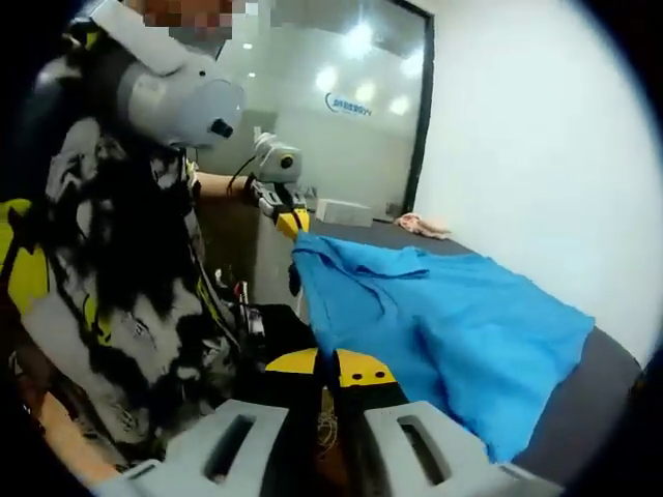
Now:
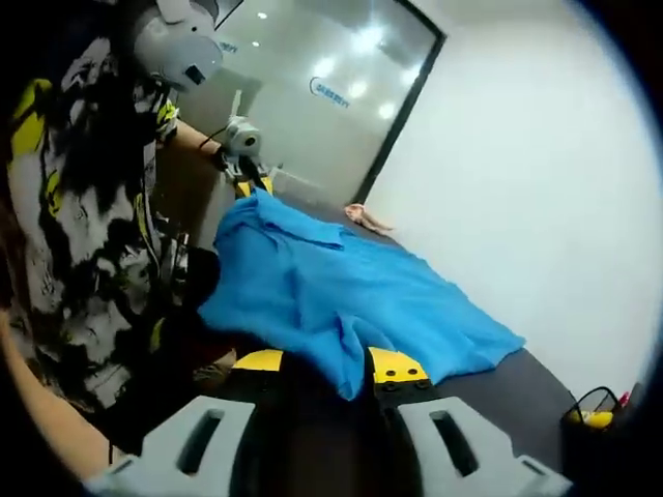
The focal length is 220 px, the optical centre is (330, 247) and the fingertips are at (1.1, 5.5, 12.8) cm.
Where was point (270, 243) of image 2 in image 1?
[370, 294]
